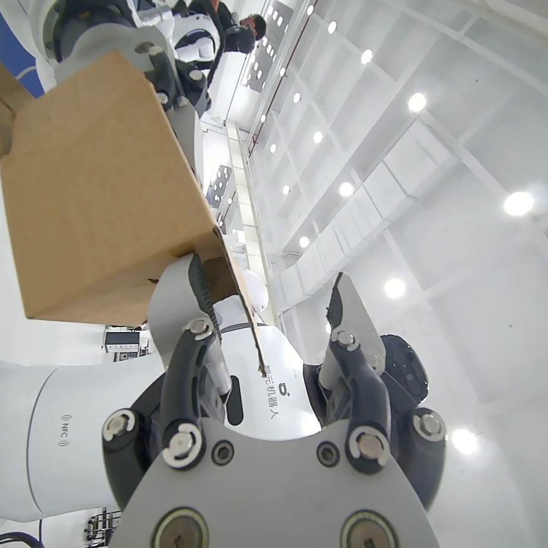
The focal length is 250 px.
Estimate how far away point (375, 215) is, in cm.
360.5
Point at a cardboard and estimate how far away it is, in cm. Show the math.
Location: (104, 200)
Edges: (9, 231), (200, 189)
Span in the image = sqrt((200 - 9)^2 + (231 - 189)^2) = 196 px
Physical span: about 8.1 cm
Depth = focal length * physical span / span in the image = 250 * 8.1 / 196 = 10.3 cm
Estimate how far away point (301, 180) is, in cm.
544.5
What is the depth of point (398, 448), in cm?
6.7
